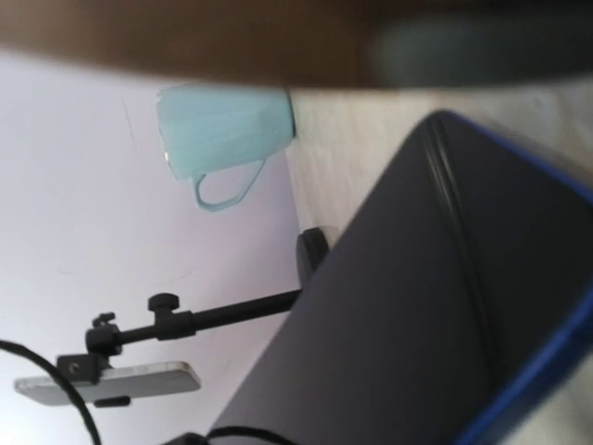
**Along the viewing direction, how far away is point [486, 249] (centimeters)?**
Close to 10.1cm.

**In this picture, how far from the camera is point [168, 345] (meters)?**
I'd estimate 0.581m.

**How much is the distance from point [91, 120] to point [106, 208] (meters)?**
Approximately 0.110m.

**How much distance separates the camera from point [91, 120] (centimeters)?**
That's 54.9cm.

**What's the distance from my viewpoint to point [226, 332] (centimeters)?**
The camera is 58.5cm from point [226, 332].

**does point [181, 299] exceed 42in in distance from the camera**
No.

